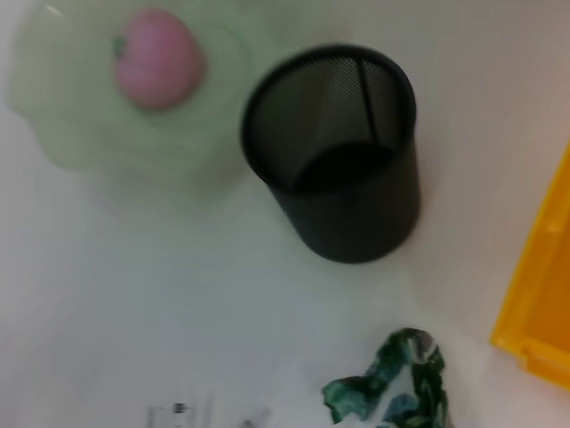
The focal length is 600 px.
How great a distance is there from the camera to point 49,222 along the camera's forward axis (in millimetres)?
423

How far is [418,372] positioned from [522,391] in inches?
2.12

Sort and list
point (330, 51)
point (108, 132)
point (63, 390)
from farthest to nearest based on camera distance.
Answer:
point (108, 132) > point (63, 390) > point (330, 51)

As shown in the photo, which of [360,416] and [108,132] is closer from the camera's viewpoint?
[360,416]

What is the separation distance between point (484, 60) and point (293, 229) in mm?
165

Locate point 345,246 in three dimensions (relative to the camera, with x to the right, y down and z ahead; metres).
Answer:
(0.033, 0.017, 0.327)

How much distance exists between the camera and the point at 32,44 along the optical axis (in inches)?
16.74

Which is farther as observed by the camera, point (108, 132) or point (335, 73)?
point (108, 132)

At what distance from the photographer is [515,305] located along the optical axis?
0.894ft

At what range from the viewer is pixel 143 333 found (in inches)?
14.73

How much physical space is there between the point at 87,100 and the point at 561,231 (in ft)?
1.063

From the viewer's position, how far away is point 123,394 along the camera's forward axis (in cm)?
36.2

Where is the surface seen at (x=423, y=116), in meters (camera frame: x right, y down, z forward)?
(0.088, -0.062, 0.387)

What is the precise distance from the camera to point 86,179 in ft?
1.412

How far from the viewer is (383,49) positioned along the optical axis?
0.413 metres

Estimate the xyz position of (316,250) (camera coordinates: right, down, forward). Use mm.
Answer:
(18, 21, 353)

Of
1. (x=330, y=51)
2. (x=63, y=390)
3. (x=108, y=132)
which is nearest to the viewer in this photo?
(x=330, y=51)

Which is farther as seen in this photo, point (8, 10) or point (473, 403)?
point (8, 10)

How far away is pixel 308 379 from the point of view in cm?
33.9

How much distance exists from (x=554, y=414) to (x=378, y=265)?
118mm

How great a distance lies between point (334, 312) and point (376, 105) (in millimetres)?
120

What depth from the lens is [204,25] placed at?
452 millimetres

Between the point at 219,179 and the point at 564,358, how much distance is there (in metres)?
0.234
